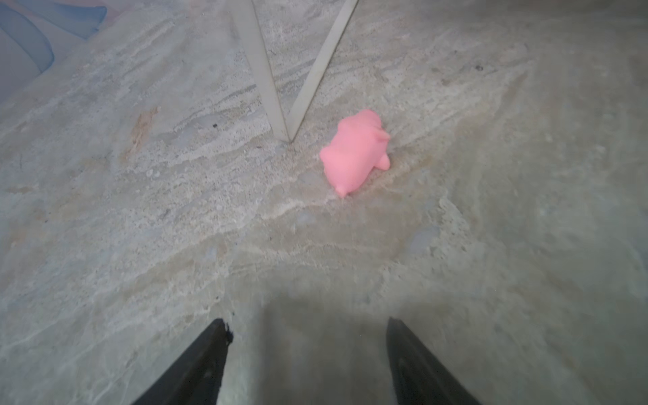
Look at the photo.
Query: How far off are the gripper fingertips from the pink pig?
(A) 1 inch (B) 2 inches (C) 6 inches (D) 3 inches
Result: D
